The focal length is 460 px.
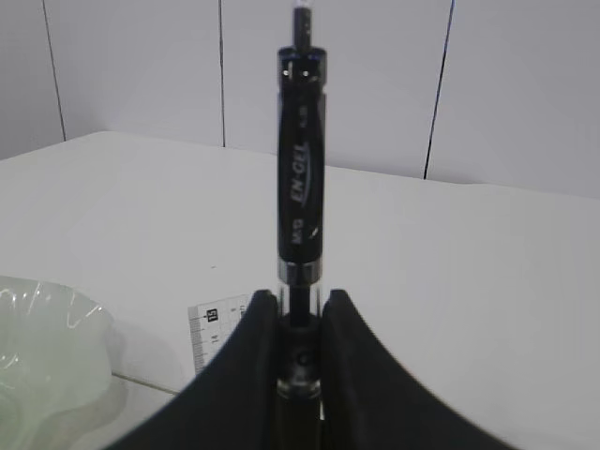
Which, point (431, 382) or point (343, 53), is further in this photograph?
point (343, 53)

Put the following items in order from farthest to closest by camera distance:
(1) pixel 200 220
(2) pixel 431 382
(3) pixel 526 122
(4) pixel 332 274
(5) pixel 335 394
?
(3) pixel 526 122 > (1) pixel 200 220 > (4) pixel 332 274 > (2) pixel 431 382 > (5) pixel 335 394

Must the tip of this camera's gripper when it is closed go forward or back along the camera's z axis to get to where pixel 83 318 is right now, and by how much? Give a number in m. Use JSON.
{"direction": "forward", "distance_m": 0.218}

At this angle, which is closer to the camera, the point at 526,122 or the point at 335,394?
the point at 335,394

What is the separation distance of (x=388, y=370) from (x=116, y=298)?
41.6cm

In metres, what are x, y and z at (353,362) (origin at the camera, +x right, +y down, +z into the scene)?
(0.009, 0.028, 0.083)

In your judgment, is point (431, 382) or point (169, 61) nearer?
point (431, 382)

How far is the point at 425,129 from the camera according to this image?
79.5 centimetres

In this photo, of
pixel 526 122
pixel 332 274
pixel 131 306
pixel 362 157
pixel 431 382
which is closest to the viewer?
pixel 431 382

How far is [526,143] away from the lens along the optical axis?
0.745 m

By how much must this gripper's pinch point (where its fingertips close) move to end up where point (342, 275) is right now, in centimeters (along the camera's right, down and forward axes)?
(4.6, 4.8, 37.7)

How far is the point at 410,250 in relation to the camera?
555mm

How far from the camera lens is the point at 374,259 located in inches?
21.00

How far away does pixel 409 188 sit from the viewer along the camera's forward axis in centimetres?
75.4

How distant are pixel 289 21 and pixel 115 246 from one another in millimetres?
490

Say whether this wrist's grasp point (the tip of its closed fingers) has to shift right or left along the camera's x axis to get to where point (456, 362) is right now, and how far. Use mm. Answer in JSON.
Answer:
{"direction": "right", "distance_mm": 127}

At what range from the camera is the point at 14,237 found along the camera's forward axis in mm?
554

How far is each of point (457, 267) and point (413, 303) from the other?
0.098 metres

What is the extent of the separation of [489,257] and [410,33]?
1.285 feet

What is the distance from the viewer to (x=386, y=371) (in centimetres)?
8.0

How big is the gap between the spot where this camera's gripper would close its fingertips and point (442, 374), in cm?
28.7

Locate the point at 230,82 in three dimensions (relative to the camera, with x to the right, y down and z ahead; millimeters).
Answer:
(-138, -240, 892)

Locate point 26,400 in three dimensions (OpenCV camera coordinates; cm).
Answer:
(-19.0, 13.4, 32.0)

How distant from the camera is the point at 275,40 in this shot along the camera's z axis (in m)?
0.823

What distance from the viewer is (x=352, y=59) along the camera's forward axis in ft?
2.586

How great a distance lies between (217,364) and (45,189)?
28.43 inches

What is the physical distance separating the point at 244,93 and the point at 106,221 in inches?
15.71
